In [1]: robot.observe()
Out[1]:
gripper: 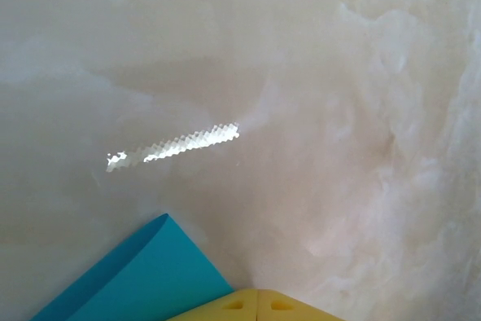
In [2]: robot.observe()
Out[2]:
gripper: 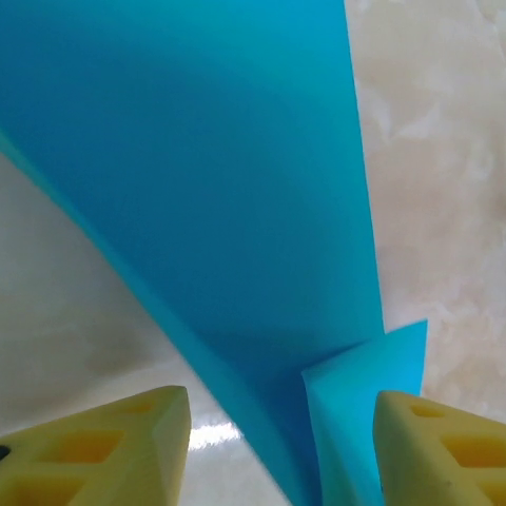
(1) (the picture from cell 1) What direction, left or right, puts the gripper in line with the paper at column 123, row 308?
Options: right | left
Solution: left
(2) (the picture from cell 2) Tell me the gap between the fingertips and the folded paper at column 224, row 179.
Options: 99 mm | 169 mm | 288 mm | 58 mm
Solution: 58 mm
